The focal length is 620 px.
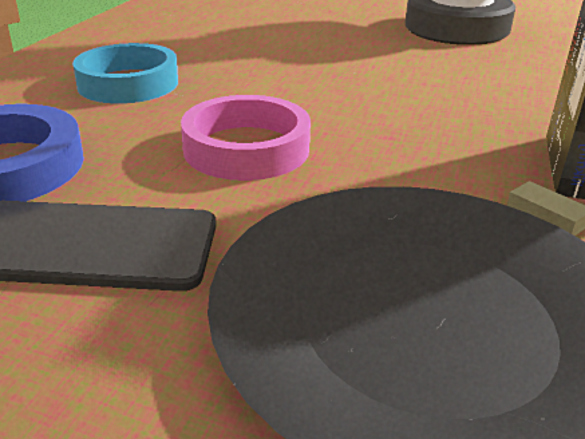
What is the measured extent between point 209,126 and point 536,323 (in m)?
0.28

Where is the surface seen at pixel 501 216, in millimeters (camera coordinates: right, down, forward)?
(122, -2, 371)

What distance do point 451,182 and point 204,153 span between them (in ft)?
0.56

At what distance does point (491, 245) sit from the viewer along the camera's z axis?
0.35m

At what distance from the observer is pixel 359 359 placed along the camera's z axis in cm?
28.6

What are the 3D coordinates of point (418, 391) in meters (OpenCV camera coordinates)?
(0.054, 0.074, 0.271)

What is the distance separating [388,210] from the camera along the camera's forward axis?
1.235 ft

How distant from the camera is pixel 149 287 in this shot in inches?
12.75

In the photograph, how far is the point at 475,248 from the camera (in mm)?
356

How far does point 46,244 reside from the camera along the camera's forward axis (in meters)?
0.34

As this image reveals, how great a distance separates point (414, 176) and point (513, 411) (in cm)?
20.4

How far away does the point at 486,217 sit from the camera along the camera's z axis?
371 millimetres

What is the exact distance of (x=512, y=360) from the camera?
0.946ft

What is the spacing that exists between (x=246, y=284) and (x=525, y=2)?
0.70m

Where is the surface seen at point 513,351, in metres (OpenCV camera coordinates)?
(0.101, 0.061, 0.293)

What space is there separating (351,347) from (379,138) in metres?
0.23

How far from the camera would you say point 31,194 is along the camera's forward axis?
39.6cm
